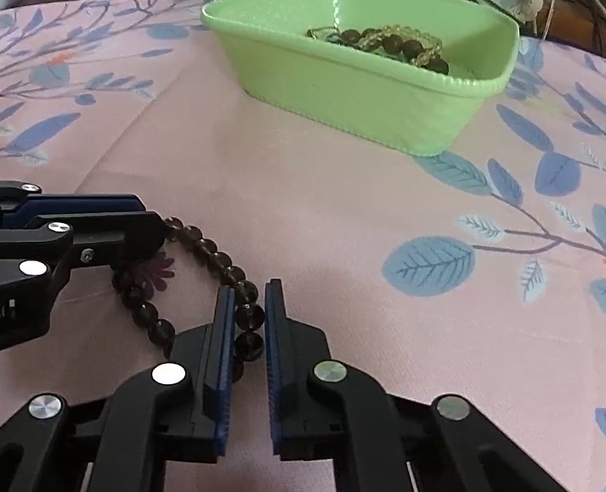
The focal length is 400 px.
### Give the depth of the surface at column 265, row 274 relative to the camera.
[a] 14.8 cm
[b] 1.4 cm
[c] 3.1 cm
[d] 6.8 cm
a

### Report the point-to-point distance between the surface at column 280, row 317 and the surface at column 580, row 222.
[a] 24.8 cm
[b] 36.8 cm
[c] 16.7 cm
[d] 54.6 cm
c

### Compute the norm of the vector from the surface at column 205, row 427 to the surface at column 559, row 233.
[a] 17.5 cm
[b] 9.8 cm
a

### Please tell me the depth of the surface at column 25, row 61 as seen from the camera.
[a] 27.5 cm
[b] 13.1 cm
a

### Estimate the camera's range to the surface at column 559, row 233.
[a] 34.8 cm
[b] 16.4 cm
b

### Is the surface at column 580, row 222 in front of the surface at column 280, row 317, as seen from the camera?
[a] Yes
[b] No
b

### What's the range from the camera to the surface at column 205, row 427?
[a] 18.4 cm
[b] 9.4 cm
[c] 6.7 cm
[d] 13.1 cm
c

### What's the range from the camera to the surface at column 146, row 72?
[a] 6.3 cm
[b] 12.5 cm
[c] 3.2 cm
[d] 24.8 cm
d

